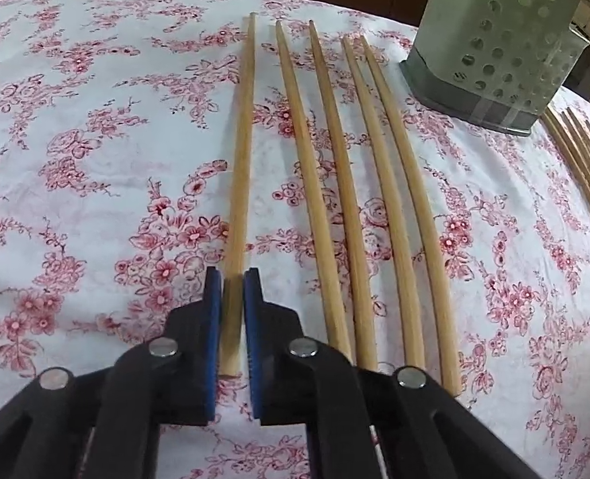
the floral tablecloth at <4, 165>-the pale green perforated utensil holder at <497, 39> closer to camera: the floral tablecloth
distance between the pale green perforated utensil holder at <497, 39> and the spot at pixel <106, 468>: 265 millimetres
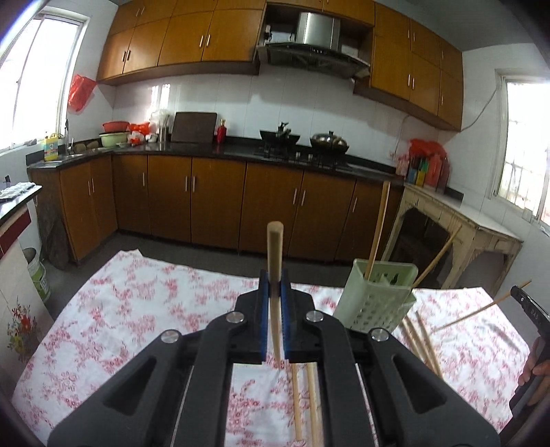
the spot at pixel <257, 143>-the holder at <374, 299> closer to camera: the holder at <374, 299>
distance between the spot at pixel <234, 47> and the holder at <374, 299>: 1719 millimetres
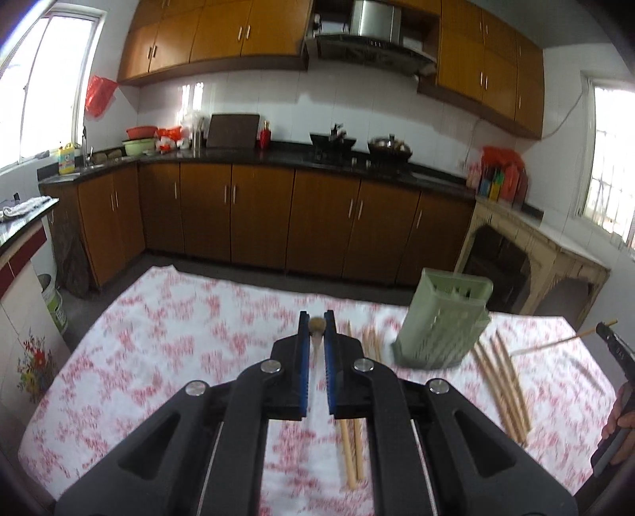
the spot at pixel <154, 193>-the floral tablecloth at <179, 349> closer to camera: the floral tablecloth at <179, 349>
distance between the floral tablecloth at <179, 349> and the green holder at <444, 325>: 370 millimetres
